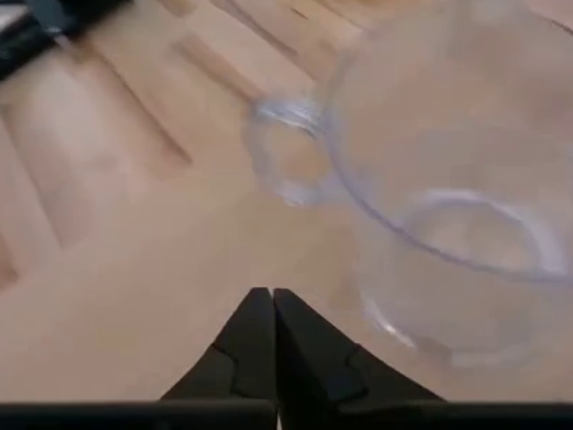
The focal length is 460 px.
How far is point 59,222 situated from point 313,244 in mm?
307

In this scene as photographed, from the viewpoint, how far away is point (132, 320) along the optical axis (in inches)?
6.56

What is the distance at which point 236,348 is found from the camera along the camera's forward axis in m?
0.074

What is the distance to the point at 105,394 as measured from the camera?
154 mm

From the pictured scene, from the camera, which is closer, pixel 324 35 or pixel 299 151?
pixel 299 151

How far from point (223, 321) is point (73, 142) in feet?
1.173

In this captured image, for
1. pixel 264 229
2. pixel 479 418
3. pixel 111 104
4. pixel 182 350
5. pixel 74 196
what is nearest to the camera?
pixel 479 418

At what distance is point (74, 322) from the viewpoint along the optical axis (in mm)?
169

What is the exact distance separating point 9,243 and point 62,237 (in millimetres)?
56

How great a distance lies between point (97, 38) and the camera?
0.523m

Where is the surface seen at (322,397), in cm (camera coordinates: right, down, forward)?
(0.5, 2.6, 6.5)

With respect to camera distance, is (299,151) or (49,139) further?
(49,139)

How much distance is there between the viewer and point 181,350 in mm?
159

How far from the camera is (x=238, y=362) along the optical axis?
2.70 inches

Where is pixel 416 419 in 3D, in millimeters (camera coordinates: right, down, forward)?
(12, 18, 42)

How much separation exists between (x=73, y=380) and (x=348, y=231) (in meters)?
0.115

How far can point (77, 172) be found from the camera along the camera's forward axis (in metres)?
0.420
